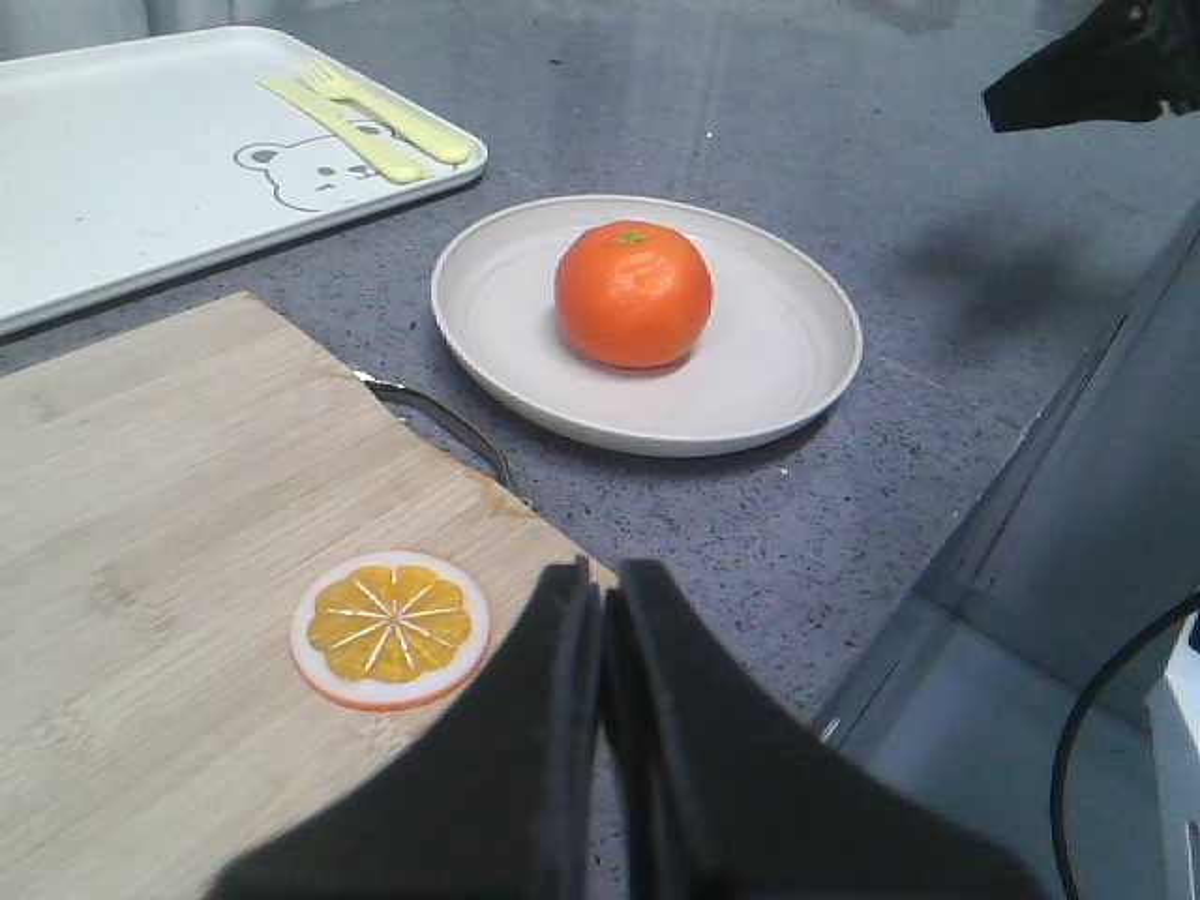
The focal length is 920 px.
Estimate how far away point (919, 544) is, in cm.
35.6
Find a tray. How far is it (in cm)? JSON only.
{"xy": [134, 169], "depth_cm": 50.6}
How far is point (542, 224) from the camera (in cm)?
48.1
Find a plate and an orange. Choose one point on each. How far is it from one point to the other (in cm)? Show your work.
Plate: pixel (788, 359), depth ≈ 43.8 cm
Orange: pixel (634, 293), depth ≈ 38.8 cm
Difference in the image plane ≈ 7.9 cm
Depth difference = 43.8 − 38.8 = 5.0 cm
Straight-line distance = √(difference in the image plane² + depth difference²) = √(7.9² + 5.0²) = 9.3 cm
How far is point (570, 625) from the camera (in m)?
0.102
